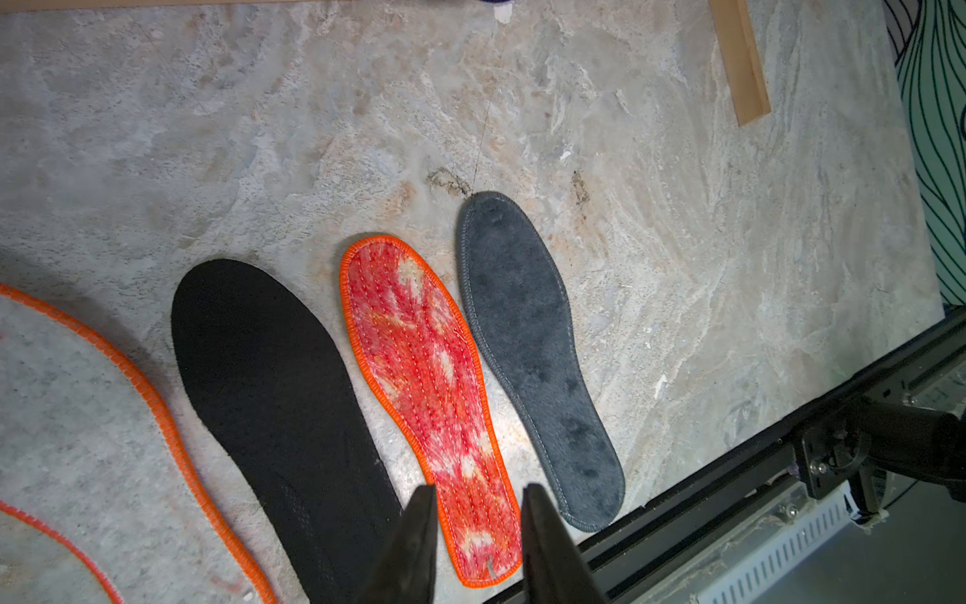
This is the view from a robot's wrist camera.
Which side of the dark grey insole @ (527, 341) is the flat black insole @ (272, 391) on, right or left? left
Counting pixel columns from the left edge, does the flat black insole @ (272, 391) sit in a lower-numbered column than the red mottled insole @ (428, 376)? yes
